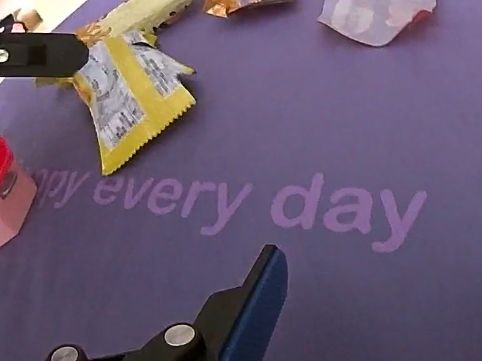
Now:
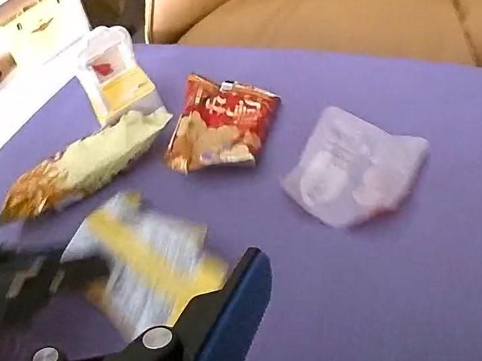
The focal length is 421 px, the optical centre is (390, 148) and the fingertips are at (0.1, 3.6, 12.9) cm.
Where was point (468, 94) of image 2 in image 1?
out of view
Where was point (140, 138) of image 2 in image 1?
out of view
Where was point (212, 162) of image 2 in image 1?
[252, 4]
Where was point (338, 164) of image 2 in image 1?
[361, 6]
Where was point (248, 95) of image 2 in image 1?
out of view
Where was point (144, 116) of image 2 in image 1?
out of view
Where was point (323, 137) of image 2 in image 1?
out of view
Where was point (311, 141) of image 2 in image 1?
out of view
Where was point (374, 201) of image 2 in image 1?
[403, 22]
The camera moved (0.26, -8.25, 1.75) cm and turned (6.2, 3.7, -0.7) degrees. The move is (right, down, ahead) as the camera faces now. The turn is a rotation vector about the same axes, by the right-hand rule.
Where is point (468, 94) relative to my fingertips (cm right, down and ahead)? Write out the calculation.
Same point in image 1: out of view, so can't triangulate
Depth by eye ≈ 30.5 cm
Right of the camera ≈ 5.8 cm
Down from the camera ≈ -4.0 cm
From the fingertips = (right, down, depth) - fingertips = (5.8, -4.0, 30.5) - (0.1, 3.6, 12.9) = (5.7, -7.6, 17.6) cm
Between the fingers? no
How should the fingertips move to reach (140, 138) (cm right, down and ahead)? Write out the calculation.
Same point in image 1: out of view, so can't triangulate
Depth by eye ≈ 25.4 cm
Right of the camera ≈ -17.3 cm
Down from the camera ≈ -0.7 cm
From the fingertips = (right, down, depth) - fingertips = (-17.3, -0.7, 25.4) - (0.1, 3.6, 12.9) = (-17.4, -4.3, 12.5) cm
Between the fingers? no
